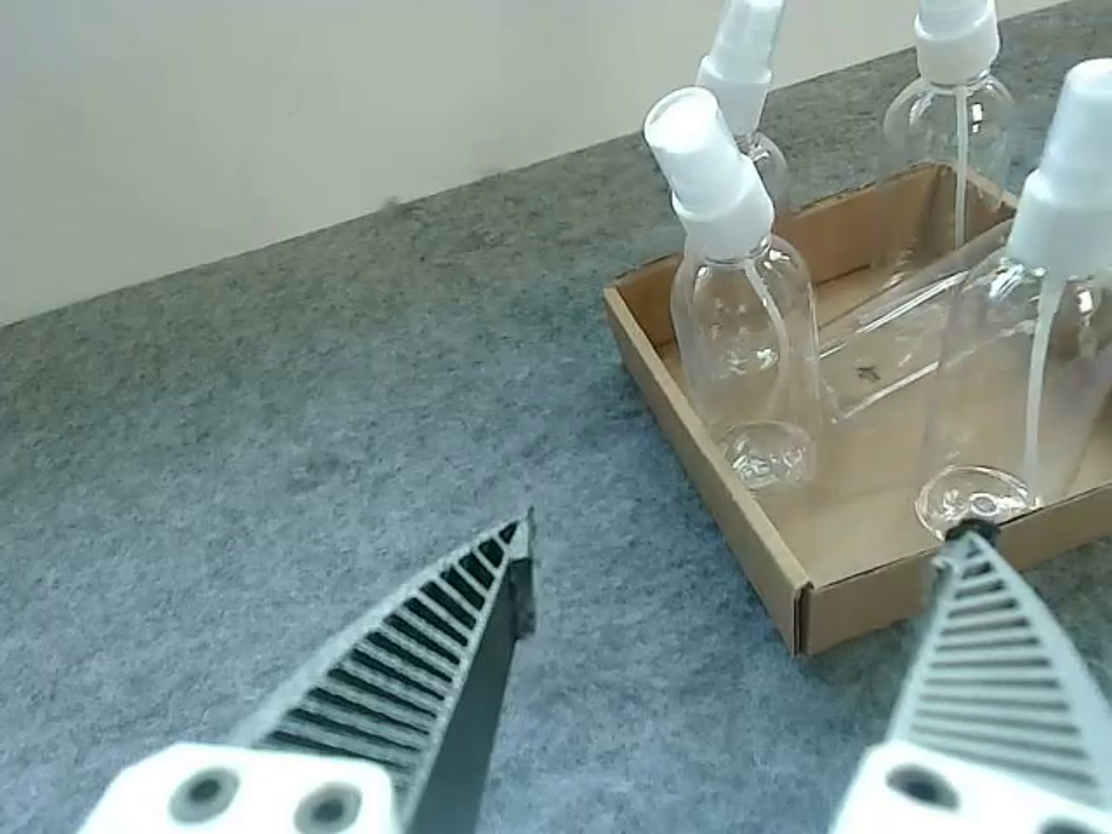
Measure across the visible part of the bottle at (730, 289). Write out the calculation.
Physical span ≈ 4.0 cm
Edges: (671, 298), (808, 278)
Span in the image = sqrt((808 - 671)^2 + (298 - 278)^2) = 138 px
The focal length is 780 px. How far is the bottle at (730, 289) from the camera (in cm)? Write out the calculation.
Distance = focal length * physical span / span in the image = 780 * 4.0 / 138 = 22.6 cm
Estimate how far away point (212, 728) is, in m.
0.26
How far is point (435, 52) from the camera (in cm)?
41.7
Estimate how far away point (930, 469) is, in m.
0.24
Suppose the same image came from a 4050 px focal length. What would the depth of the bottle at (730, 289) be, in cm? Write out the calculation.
Distance = focal length * physical span / span in the image = 4050 * 4.0 / 138 = 117.4 cm
